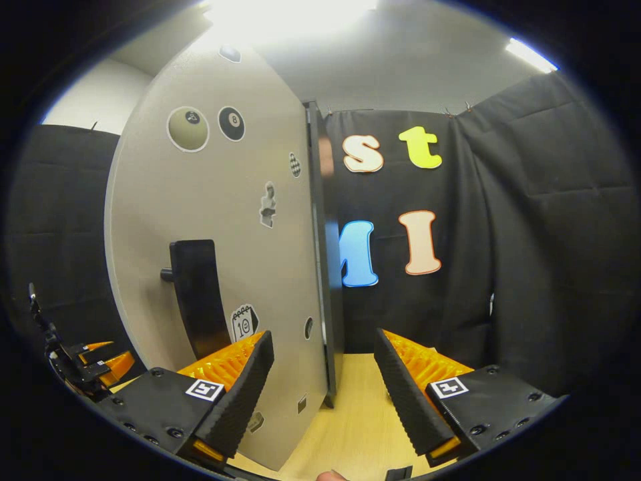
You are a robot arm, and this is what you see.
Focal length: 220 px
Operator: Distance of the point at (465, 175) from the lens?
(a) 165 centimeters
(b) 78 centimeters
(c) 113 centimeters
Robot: (b) 78 centimeters
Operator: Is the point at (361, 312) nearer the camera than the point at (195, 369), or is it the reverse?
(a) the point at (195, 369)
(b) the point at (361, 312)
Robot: (a) the point at (195, 369)
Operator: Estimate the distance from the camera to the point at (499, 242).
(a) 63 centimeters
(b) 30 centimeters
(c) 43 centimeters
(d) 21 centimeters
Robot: (a) 63 centimeters
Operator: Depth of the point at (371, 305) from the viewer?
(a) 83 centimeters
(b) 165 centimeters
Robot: (a) 83 centimeters
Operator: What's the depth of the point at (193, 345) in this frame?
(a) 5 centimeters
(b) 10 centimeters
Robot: (b) 10 centimeters
